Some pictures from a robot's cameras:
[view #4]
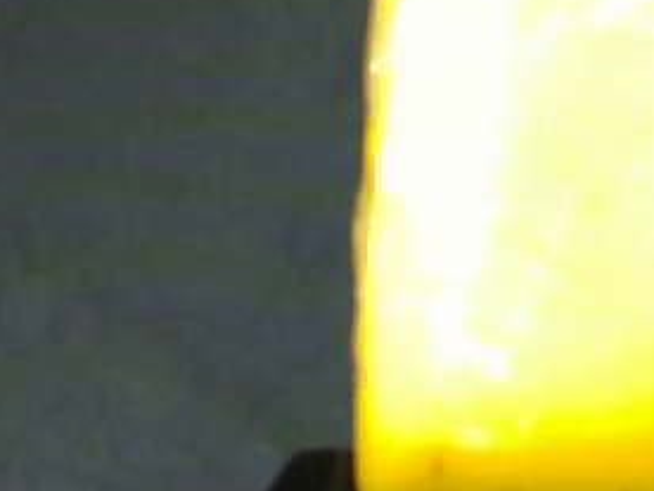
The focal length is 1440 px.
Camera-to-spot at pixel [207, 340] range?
31.6 centimetres
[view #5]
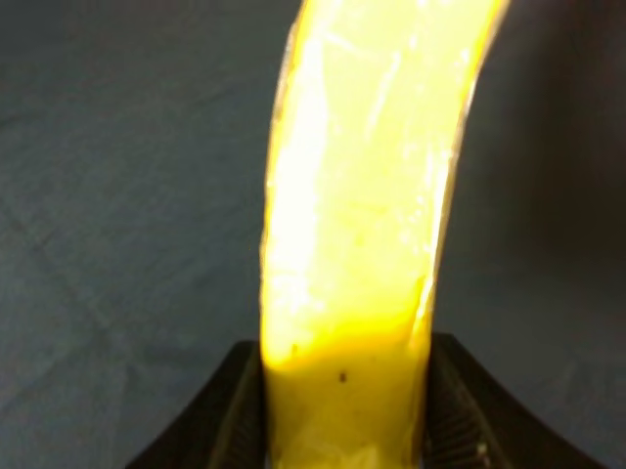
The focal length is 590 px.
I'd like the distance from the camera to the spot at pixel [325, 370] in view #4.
31.2 centimetres
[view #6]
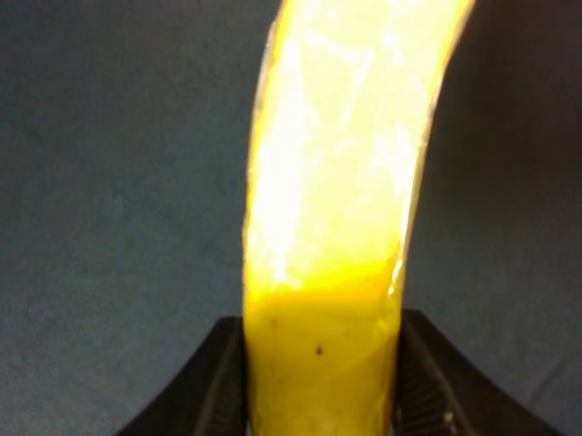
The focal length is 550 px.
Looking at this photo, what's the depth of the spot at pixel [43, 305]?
31.1 centimetres
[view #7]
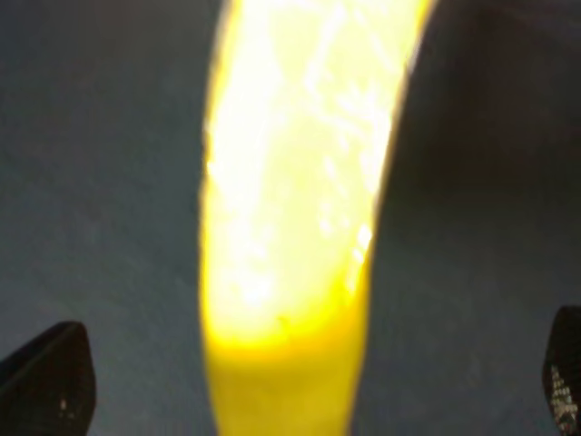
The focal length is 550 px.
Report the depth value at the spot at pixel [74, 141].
31.0 centimetres
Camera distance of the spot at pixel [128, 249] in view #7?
30.8 centimetres
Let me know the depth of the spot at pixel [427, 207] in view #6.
29.3 centimetres
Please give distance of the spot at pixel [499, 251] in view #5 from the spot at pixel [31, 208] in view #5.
23.4 centimetres
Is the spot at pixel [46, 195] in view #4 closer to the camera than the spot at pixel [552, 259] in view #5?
no
